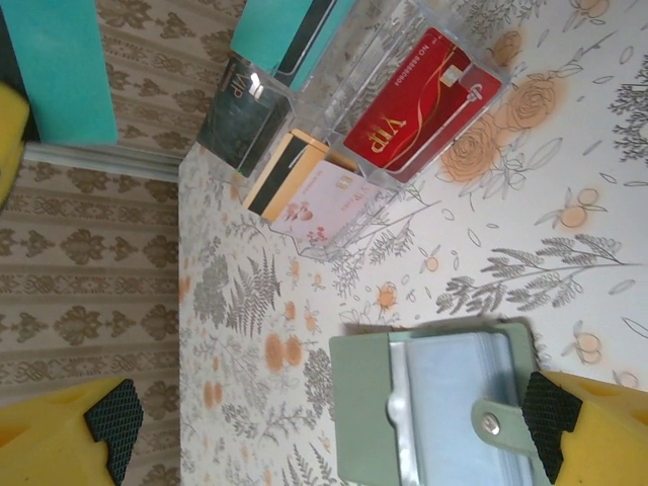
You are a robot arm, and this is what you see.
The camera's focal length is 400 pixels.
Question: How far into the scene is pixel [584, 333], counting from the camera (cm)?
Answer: ~18.4 cm

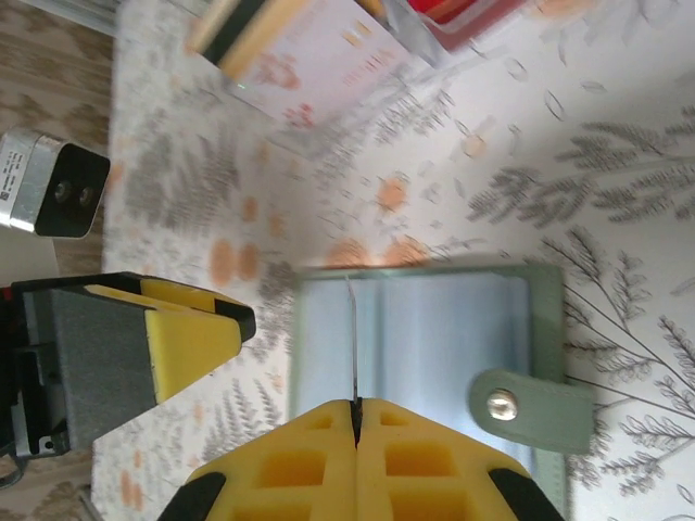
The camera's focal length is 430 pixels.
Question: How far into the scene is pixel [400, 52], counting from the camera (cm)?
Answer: ~20.9 cm

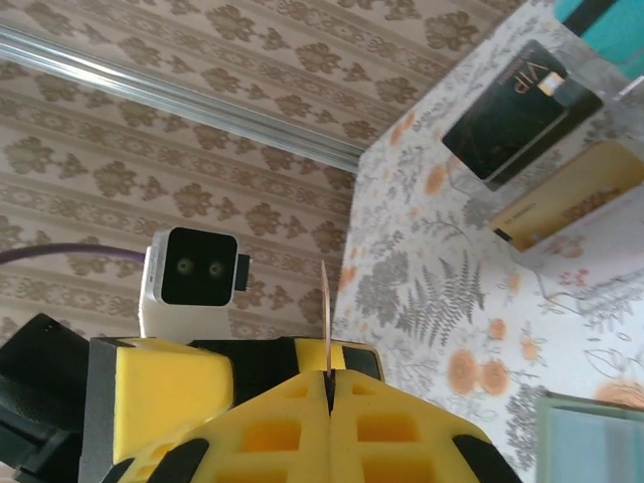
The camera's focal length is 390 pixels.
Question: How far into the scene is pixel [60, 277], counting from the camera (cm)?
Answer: ~63.1 cm

